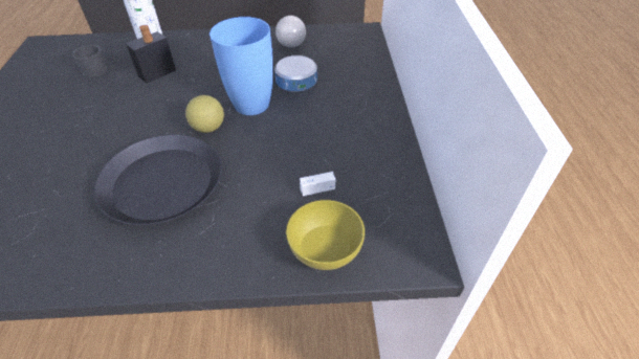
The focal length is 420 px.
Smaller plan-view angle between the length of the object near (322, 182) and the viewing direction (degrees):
75
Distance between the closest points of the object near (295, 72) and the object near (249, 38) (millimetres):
31
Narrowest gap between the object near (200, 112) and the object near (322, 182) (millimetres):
196
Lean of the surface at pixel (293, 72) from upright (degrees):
87
